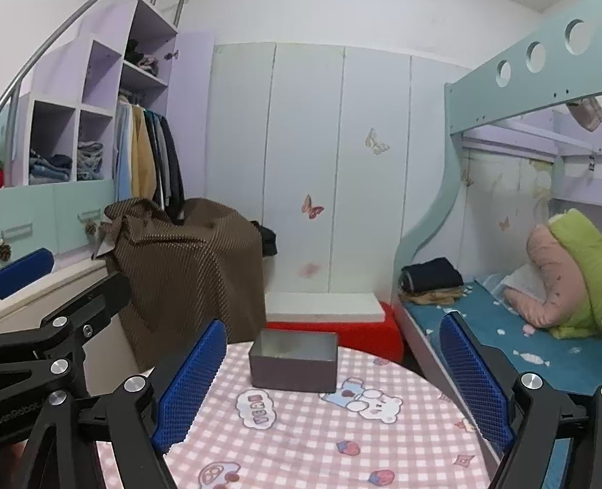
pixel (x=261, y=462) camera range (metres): 0.32
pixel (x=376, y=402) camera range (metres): 0.44
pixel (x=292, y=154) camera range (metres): 1.68
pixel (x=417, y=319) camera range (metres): 1.37
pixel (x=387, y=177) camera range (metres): 1.68
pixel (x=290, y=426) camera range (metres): 0.39
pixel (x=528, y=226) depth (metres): 1.65
